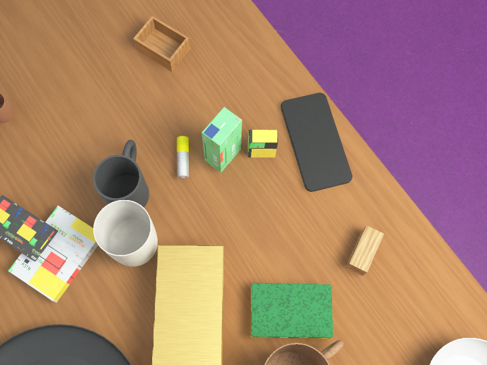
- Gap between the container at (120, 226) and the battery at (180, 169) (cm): 8
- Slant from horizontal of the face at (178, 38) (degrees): 88
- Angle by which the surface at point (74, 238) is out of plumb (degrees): 90
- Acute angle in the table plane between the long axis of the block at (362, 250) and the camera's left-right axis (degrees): 63
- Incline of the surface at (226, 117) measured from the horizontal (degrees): 0
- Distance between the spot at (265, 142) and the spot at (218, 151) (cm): 8
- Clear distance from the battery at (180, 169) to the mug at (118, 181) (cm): 5
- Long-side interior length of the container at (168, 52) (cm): 7
